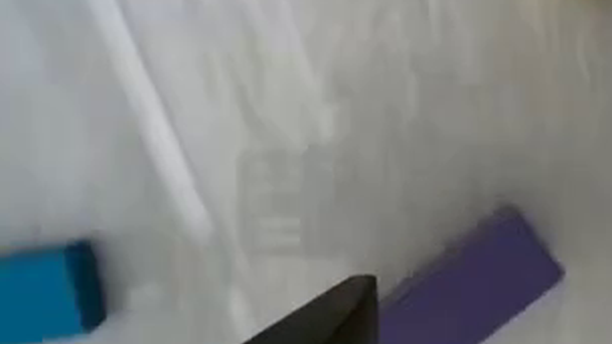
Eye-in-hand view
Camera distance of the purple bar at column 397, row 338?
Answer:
17.4cm.
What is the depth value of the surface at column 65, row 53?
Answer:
19.4cm.
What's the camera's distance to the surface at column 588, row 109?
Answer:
17.6cm.
